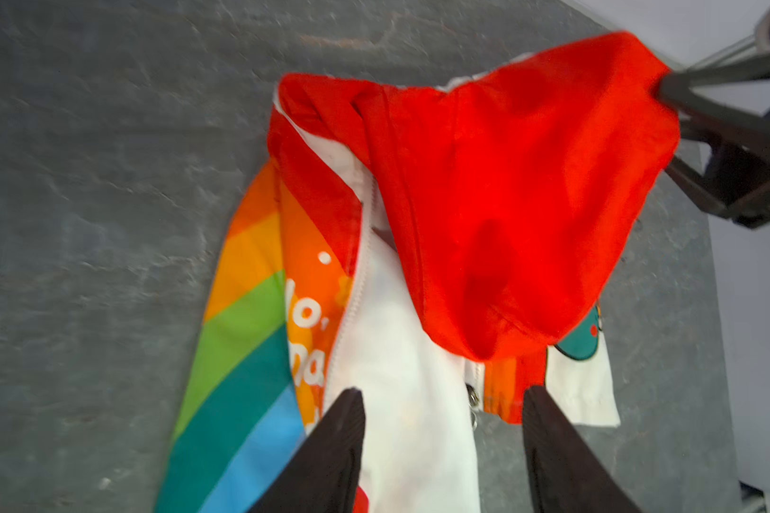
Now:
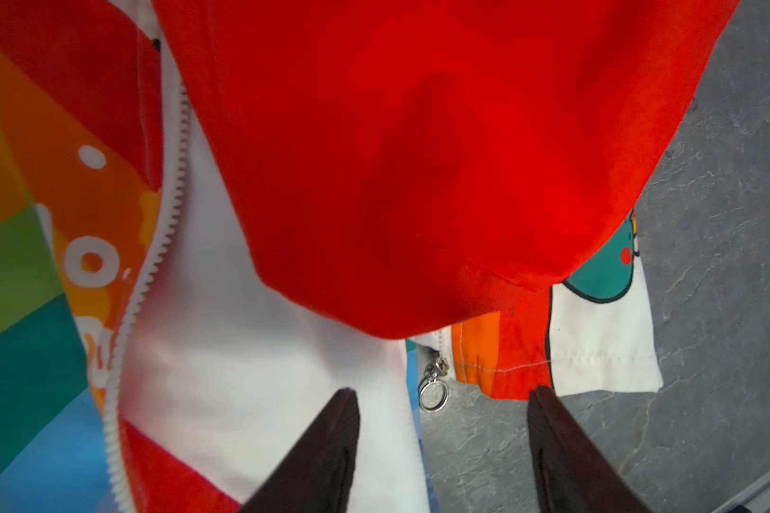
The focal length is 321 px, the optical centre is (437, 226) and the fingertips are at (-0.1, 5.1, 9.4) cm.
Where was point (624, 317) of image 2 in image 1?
[593, 372]
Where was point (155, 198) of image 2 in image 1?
[349, 280]
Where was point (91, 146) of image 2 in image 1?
[325, 252]
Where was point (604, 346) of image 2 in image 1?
[581, 391]
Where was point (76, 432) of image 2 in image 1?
[280, 414]
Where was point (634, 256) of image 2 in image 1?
[599, 331]
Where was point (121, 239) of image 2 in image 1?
[323, 301]
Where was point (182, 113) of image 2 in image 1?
[368, 237]
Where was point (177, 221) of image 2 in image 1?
[361, 295]
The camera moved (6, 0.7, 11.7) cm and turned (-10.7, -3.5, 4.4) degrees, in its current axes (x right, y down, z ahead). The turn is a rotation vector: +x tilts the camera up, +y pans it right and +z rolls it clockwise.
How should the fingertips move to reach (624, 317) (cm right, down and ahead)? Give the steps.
Same point in image 1: (593, 372)
Lens distortion: small, but non-square pixels can throw off triangulation
Estimated depth ≈ 20.4 cm
Right of the camera ≈ 11.9 cm
Down from the camera ≈ 5.4 cm
Offset = (right, down, depth) - fingertips = (11.9, 5.4, 20.4) - (-0.1, 5.1, 9.4) = (12.0, 0.3, 11.0) cm
Is that point where the fingertips would close? no
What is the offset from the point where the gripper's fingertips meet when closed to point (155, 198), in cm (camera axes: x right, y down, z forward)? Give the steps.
Same point in image 1: (349, 280)
Lens distortion: small
Corrected for the turn = (349, 280) rotated by (10.7, 3.5, -4.4) degrees = (373, 225)
Disparity in x = 373 - 155 = 218 px
Pixels from centre = 373 - 437 = -64 px
Depth = (focal length × move right - pixels from centre × move ahead) / disparity = (321 × 6 - (-64) × 11.7) / 218 = (1926 - (-748.8)) / 218 = 2674.8 / 218 = 12.3 cm
Right of the camera = (x - centre x) × depth / focal length = (155 - 437) × 12.3 / 321 = -10.8 cm
Down from the camera = (y - centre y) × depth / focal length = (198 - 226) × 12.3 / 321 = -1.1 cm
Offset = (right, down, depth) - fingertips = (-10.8, -1.1, 12.3) - (-0.1, 5.1, 9.4) = (-10.7, -6.2, 2.9) cm
Is that point where the fingertips would close? no
